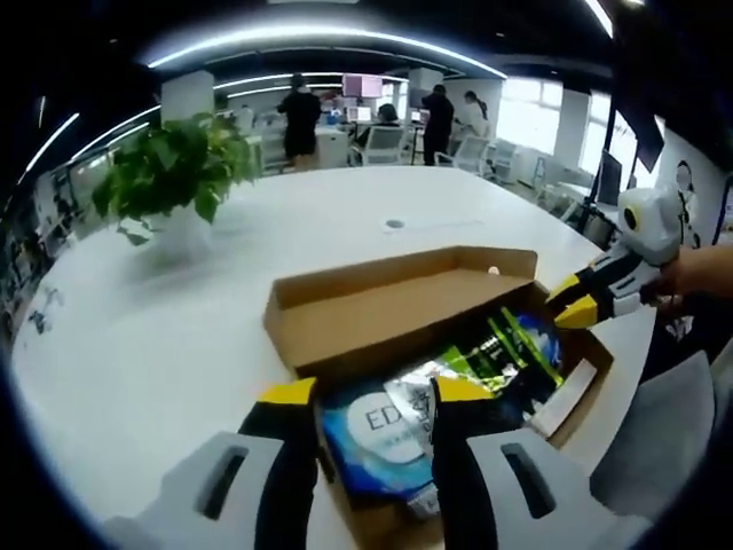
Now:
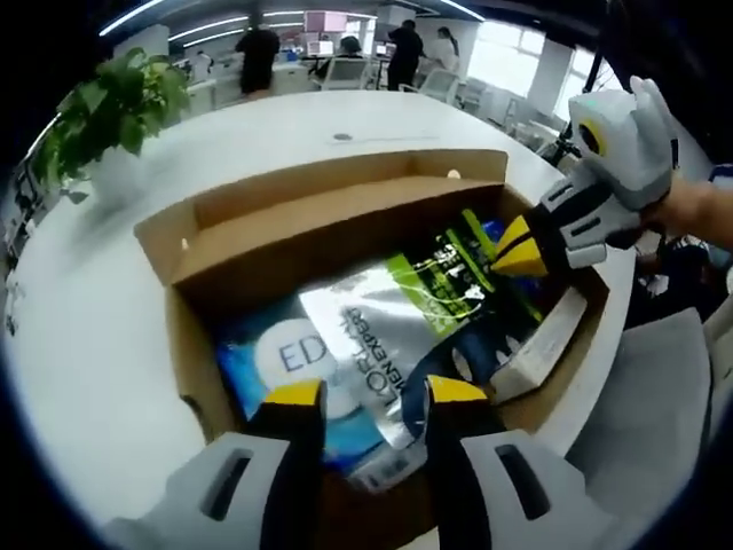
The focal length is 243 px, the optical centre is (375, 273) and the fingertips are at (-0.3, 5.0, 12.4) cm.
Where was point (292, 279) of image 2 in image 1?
[374, 363]
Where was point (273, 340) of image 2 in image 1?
[360, 407]
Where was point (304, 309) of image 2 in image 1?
[382, 386]
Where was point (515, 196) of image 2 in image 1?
[543, 291]
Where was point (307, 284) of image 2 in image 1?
[384, 367]
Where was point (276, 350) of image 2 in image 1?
[363, 414]
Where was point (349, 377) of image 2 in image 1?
[417, 434]
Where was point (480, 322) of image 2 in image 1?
[511, 392]
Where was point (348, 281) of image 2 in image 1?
[416, 367]
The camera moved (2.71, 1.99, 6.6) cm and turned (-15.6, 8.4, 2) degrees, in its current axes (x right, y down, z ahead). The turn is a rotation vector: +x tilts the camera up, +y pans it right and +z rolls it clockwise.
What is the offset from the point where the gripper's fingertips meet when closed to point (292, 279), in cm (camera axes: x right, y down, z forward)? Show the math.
In image 1: (374, 363)
Lens distortion: too large to triangulate
Depth by eye ≈ 15.0 cm
Right of the camera ≈ -5.3 cm
Down from the camera ≈ 0.4 cm
From the fingertips = (right, down, depth) - fingertips = (-5.3, 0.4, 15.0) - (-0.3, 5.0, 12.4) = (-5.0, -4.6, 2.6) cm
Between the fingers? no
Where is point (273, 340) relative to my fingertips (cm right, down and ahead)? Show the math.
In image 1: (360, 407)
Lens distortion: too large to triangulate
Depth by eye ≈ 14.2 cm
Right of the camera ≈ -6.6 cm
Down from the camera ≈ 4.4 cm
From the fingertips = (right, down, depth) - fingertips = (-6.6, 4.4, 14.2) - (-0.3, 5.0, 12.4) = (-6.3, -0.6, 1.8) cm
Between the fingers? no
